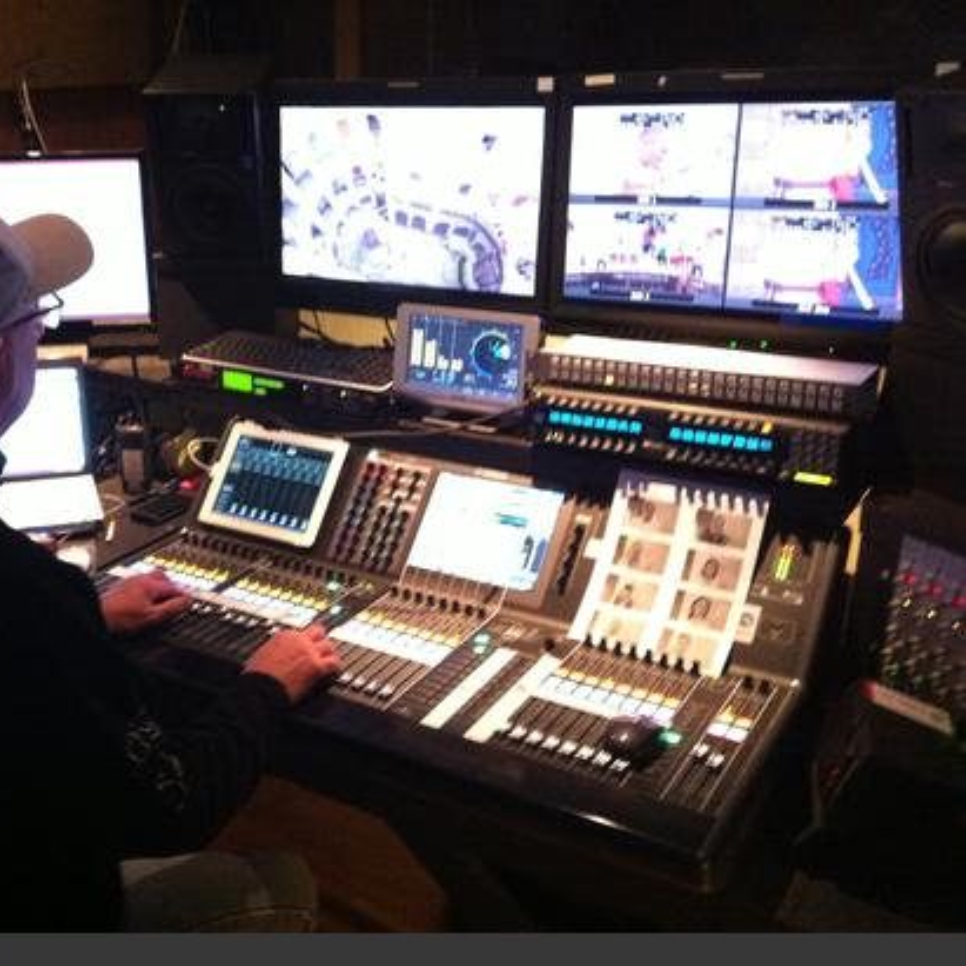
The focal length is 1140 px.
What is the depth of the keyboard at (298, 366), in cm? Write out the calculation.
Edges: (183, 352), (393, 382)
Real size ≈ 40.0 cm
Apparent size = sqrt((393 - 183)^2 + (382 - 352)^2) = 212 px
Distance = focal length * real size / apparent size = 1140 * 40.0 / 212 = 215.1 cm
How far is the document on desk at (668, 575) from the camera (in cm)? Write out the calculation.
Edges: (694, 482), (646, 656)
Real size ≈ 26.4 cm
Apparent size = sqrt((694 - 646)^2 + (656 - 482)^2) = 180 px
Distance = focal length * real size / apparent size = 1140 * 26.4 / 180 = 167.2 cm
